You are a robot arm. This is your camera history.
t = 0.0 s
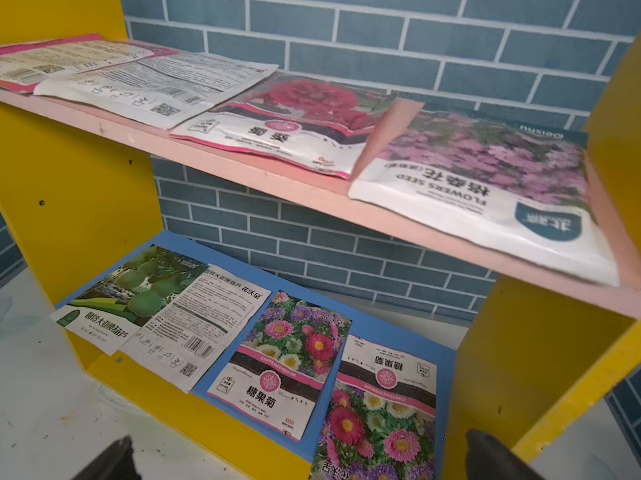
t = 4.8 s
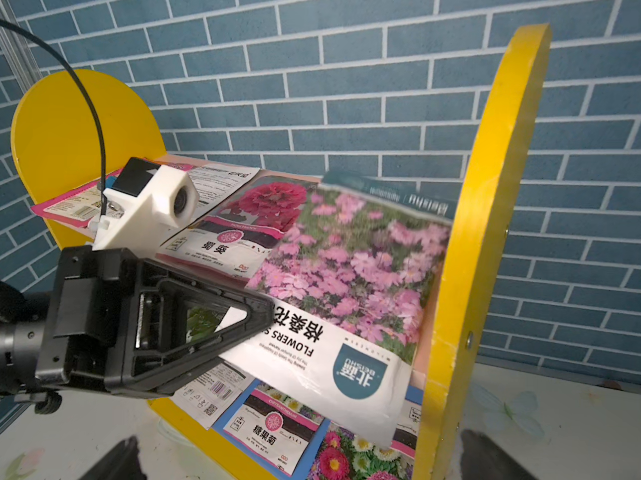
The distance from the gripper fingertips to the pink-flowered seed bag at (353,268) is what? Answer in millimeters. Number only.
140
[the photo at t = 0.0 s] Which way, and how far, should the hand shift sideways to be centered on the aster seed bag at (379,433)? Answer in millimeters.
right by 90
